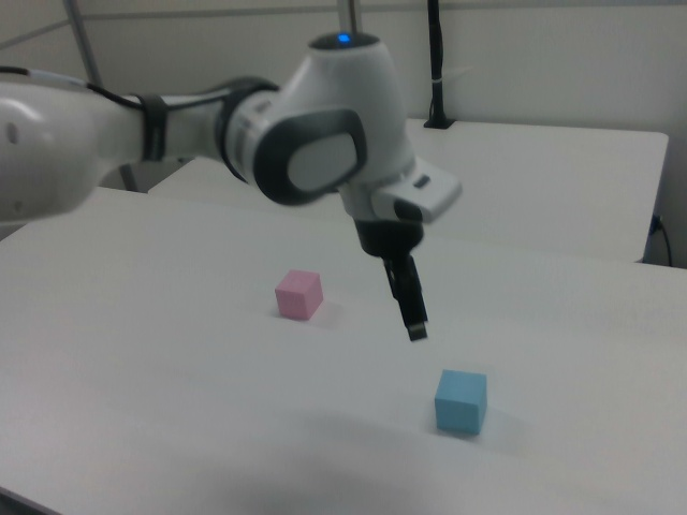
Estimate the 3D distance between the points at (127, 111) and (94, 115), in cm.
7.2
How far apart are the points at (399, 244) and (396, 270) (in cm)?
3.3
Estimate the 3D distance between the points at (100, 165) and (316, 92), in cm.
19.8
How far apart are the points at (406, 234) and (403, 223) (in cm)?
1.5
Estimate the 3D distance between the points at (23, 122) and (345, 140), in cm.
26.5
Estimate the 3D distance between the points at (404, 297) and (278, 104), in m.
0.25
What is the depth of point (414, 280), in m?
0.70
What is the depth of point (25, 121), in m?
0.47
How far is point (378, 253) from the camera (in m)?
0.72
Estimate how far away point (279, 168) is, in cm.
58.3
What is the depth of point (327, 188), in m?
0.62
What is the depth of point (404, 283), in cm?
69.8
